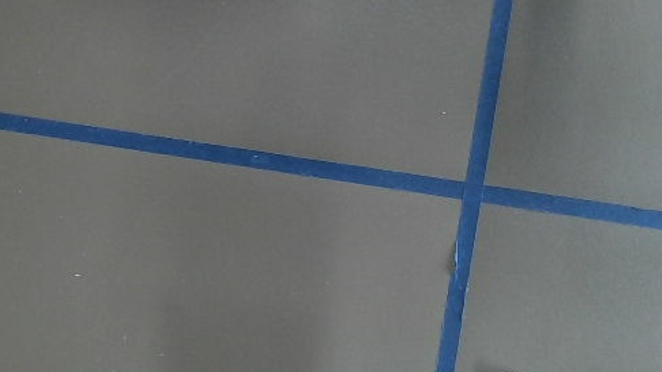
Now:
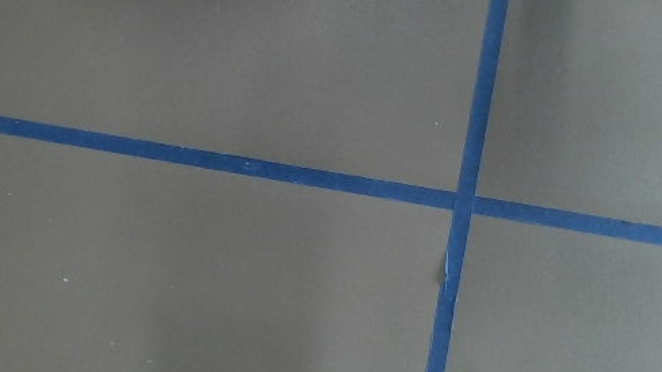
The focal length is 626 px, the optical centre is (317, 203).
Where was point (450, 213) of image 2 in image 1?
[459, 202]
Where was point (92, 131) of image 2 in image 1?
[101, 127]
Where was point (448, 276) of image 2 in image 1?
[458, 265]
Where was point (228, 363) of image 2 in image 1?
[239, 355]
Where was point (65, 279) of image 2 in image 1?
[77, 274]
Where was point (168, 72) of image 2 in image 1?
[175, 66]
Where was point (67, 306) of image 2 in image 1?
[79, 301]
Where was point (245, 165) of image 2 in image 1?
[253, 158]
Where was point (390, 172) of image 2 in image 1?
[398, 162]
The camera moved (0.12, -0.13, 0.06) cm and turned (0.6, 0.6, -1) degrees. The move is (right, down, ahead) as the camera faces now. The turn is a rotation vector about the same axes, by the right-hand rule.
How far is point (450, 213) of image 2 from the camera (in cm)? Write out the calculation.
In image 1: (459, 202)
Lens distortion: small
Corrected for the turn = (459, 202) rotated by (-0.6, -0.6, 1) degrees = (452, 211)
Parallax in x = 452 − 450 = 2 px, too small to triangulate
Depth ≈ 34.6 cm
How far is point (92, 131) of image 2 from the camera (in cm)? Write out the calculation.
In image 1: (101, 127)
Lens distortion: small
Corrected for the turn = (101, 127) rotated by (-0.6, -0.6, 1) degrees = (95, 130)
Parallax in x = 95 − 92 = 3 px, too small to triangulate
Depth ≈ 36.0 cm
